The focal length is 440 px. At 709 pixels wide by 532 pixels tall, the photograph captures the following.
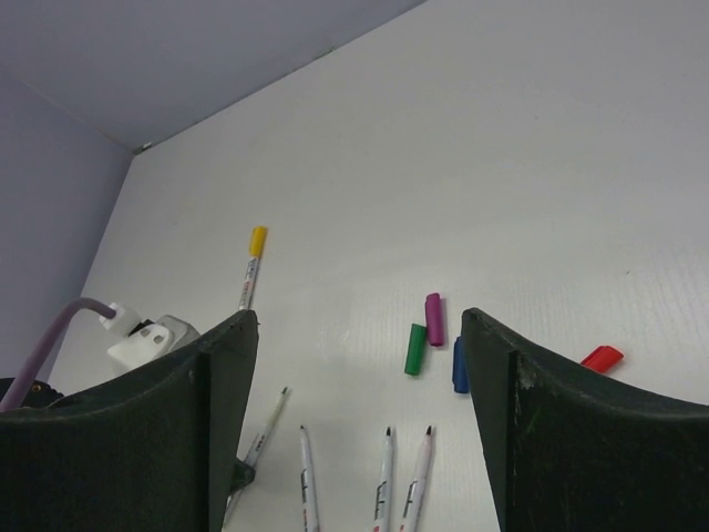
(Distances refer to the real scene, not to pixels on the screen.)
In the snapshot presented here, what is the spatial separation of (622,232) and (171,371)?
1.012 feet

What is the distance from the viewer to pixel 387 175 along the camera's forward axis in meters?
0.451

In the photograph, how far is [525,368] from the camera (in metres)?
0.092

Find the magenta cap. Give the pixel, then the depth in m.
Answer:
(433, 318), 0.344 m

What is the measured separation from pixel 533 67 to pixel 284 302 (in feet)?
1.097

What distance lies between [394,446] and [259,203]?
1.167 feet

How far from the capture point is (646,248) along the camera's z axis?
0.288 m

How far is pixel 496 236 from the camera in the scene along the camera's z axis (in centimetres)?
35.3

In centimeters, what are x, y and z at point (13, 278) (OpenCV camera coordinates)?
(-56.7, 1.1, 69.9)

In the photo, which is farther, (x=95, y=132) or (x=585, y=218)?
(x=95, y=132)

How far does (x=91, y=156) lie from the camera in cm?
83.4

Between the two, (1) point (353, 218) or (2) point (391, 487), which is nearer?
(2) point (391, 487)

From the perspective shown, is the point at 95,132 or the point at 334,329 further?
the point at 95,132

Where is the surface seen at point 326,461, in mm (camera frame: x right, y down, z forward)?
(-29, 155, 355)

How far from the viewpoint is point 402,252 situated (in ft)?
1.314

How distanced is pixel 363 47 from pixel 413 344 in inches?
16.79

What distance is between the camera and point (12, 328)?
688mm

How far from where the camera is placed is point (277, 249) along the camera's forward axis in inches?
19.68
